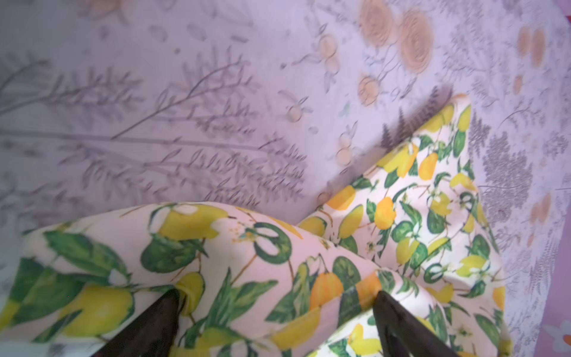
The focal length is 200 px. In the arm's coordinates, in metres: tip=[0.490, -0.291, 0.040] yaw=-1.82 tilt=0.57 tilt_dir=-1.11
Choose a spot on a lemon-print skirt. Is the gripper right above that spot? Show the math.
Lemon-print skirt: at (278, 285)
Going straight down, the gripper lands at: (265, 278)
Error right in the image ≈ -0.009 m (as if seen from straight overhead; perspective puts the point's pixel right of the landing spot)
Error up in the image ≈ 0.018 m (as if seen from straight overhead; perspective puts the point's pixel below the landing spot)
Image right, in the arm's axes = (cos(yaw), sin(yaw)) = (cos(-1.82), sin(-1.82)) = (-0.247, -0.969)
Image up, in the arm's axes = (-sin(yaw), cos(yaw)) = (0.969, -0.247)
Move = error right · image right + error up · image up = -0.009 · (-0.247, -0.969) + 0.018 · (0.969, -0.247) = (0.020, 0.004) m
New position = tip + move = (0.490, -0.291) + (0.020, 0.004) = (0.510, -0.287) m
Distance to move = √(0.020² + 0.004²) = 0.02040 m
Lined up (within 0.02 m)? 0.02040 ≥ 0.02, so no
